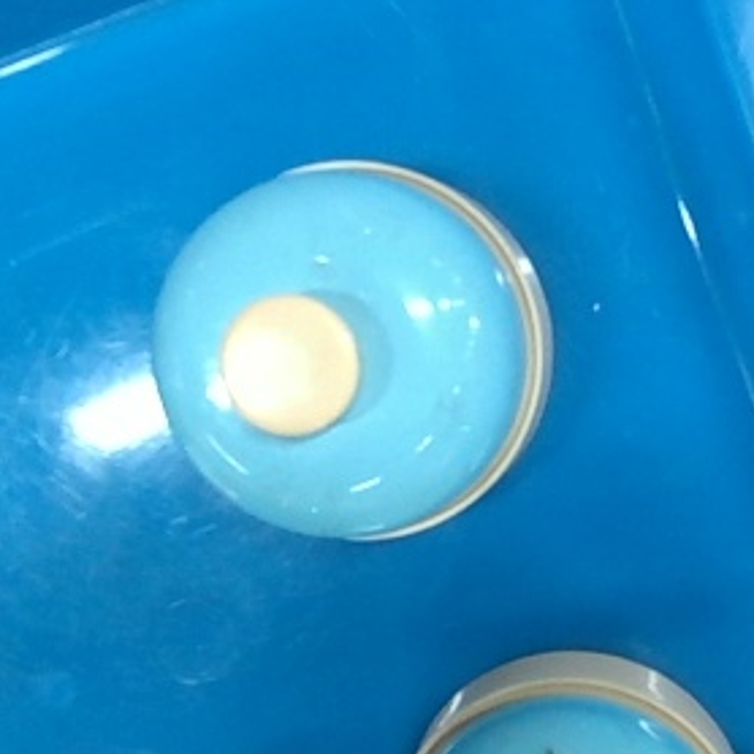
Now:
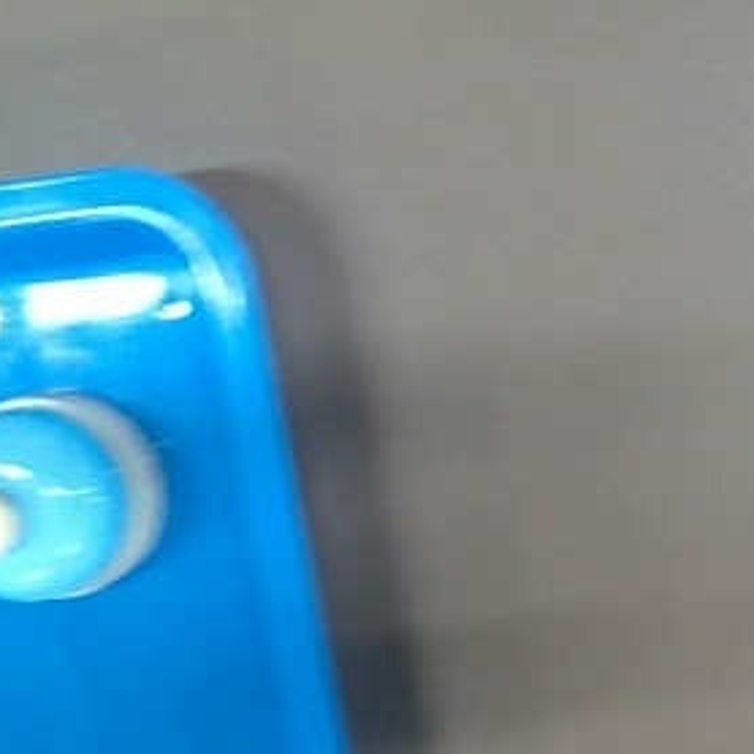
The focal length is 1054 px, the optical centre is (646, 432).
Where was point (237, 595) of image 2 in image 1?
[710, 478]
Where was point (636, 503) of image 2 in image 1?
out of view
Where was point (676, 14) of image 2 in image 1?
out of view
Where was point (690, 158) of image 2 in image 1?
out of view
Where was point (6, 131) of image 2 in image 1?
out of view
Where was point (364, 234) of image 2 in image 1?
out of view
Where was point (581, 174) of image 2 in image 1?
out of view
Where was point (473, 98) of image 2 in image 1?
out of view
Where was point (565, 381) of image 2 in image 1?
out of view
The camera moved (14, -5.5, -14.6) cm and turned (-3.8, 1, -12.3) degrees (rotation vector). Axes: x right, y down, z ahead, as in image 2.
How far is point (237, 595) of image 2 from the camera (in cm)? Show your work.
In image 1: (710, 478)
Lens distortion: small
With the camera's turn undone = (710, 478) rotated by (3.8, -1, 12.3) degrees = (688, 419)
Disparity in x = 688 − 237 = 451 px
Pixels from centre = 688 − 646 = 42 px
Depth = (focal length × move right − pixels from centre × move ahead) ÷ disparity = (1054 × 14 − 42 × (-14.6)) ÷ 451 = (14756 − (-613.2)) ÷ 451 = 15369.2 ÷ 451 = 34.1 cm
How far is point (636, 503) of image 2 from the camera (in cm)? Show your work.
In image 1: out of view, so can't triangulate
Depth by eye ≈ 33.1 cm
